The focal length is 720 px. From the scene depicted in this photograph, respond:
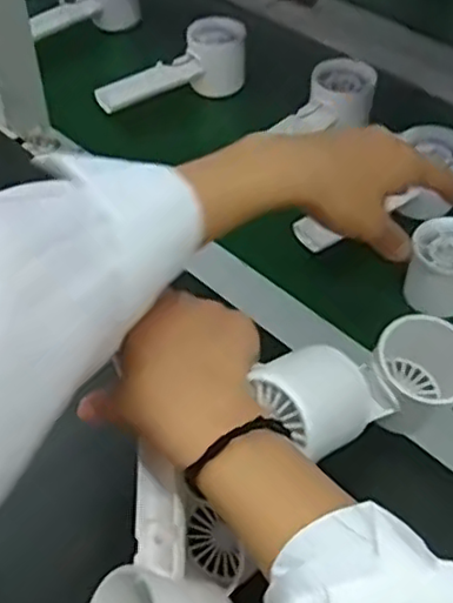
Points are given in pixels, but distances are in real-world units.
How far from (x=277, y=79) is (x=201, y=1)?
153 millimetres

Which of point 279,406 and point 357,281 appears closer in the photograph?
point 279,406

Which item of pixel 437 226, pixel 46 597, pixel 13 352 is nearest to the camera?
pixel 13 352

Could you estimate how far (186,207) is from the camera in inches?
13.81

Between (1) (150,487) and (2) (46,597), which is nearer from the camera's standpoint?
(1) (150,487)

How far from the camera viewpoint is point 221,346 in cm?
35.7

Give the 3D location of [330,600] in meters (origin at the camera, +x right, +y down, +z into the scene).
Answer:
(0.036, 0.105, 0.245)

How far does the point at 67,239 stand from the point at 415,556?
192 millimetres

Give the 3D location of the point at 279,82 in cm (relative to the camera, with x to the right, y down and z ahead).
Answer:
(5.3, -21.9, 76.7)

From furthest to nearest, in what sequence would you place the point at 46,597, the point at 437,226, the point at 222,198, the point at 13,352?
the point at 437,226, the point at 46,597, the point at 222,198, the point at 13,352

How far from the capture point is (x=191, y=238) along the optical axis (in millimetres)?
350

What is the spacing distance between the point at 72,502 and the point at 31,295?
19.6cm

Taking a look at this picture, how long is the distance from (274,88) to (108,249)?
0.496 metres

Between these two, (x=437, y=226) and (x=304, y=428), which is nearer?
(x=304, y=428)

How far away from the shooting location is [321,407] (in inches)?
13.62

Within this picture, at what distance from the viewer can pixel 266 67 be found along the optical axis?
0.759m

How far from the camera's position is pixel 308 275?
1.976ft

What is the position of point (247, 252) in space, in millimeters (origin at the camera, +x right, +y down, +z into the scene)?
(17, -39, 602)

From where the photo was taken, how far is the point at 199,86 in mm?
745

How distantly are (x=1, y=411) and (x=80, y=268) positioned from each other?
70 millimetres

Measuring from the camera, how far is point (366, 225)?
16.32 inches

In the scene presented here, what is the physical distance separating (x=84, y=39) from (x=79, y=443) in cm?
53.5

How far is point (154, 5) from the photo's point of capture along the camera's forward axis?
846mm
